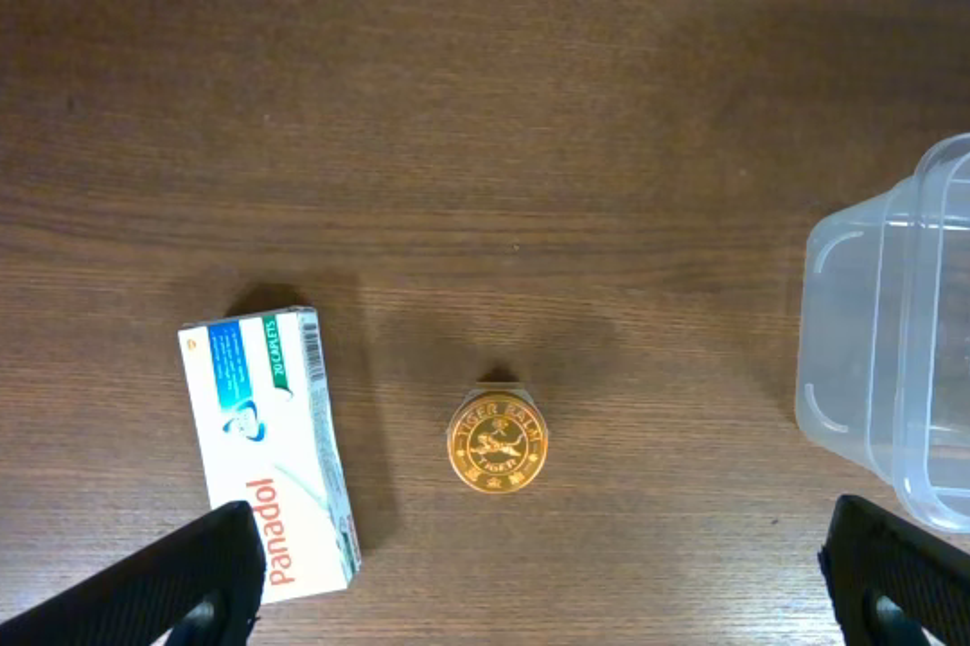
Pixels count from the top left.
Operator: After a 7.5 cm push forward along its pointing axis, is the end effector still shy of the container near (961, 384)?
Robot: Yep
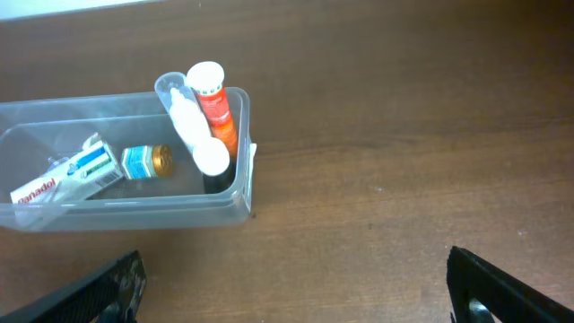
Operator: After a 27 cm push forward along its pointing axis, is the end effector still shy of the white cap near (210, 153)?
Robot: Nope
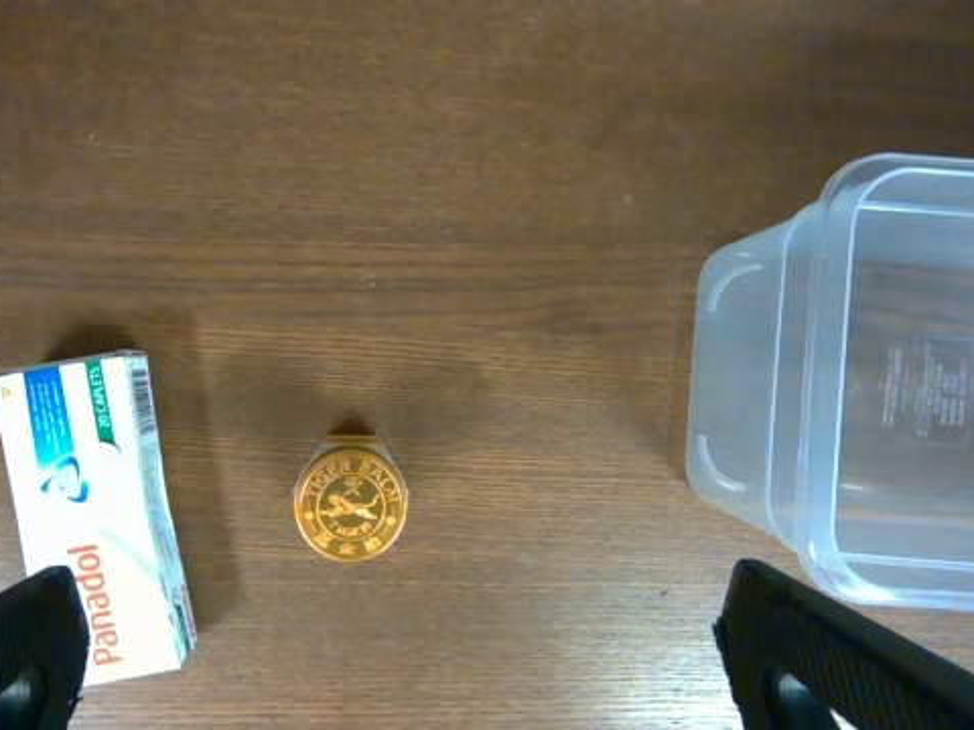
Operator: After a 39 cm push forward along its pointing axis, is the end effector still shy of the container near (875, 412)?
Robot: Nope
